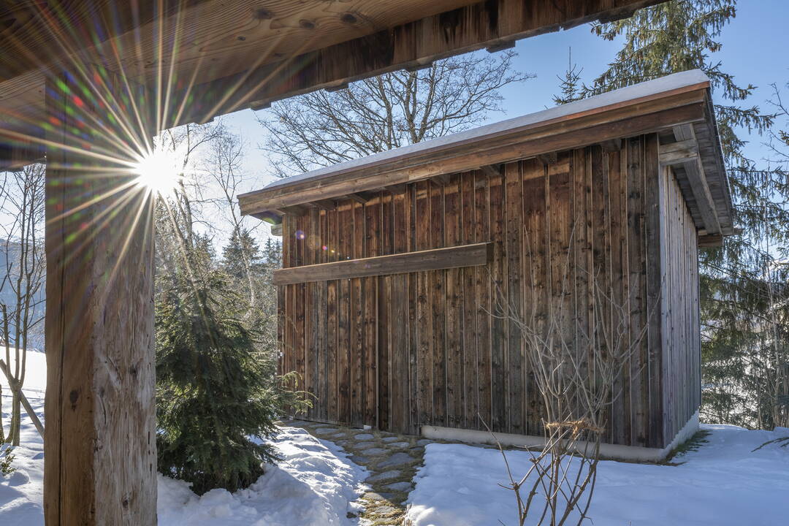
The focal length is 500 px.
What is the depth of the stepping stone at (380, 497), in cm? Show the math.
Edges: (362, 496), (394, 499)
Physical span ≈ 25.9 cm
Span in the image = √((394 − 362)² + (499 − 496)²) = 32 px
Depth = focal length × physical span / span in the image = 500 × 25.9 / 32 = 404.7 cm
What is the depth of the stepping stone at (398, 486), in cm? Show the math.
Edges: (386, 485), (411, 487)
Physical span ≈ 21.6 cm
Span in the image = √((411 − 386)² + (487 − 485)²) = 25 px
Depth = focal length × physical span / span in the image = 500 × 21.6 / 25 = 432.0 cm
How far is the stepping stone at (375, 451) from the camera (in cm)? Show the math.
Edges: (361, 452), (386, 451)
Physical span ≈ 27.3 cm
Span in the image = √((386 − 361)² + (452 − 451)²) = 25 px
Depth = focal length × physical span / span in the image = 500 × 27.3 / 25 = 546.0 cm
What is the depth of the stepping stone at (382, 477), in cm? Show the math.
Edges: (366, 480), (401, 472)
Physical span ≈ 32.5 cm
Span in the image = √((401 − 366)² + (480 − 472)²) = 36 px
Depth = focal length × physical span / span in the image = 500 × 32.5 / 36 = 451.4 cm
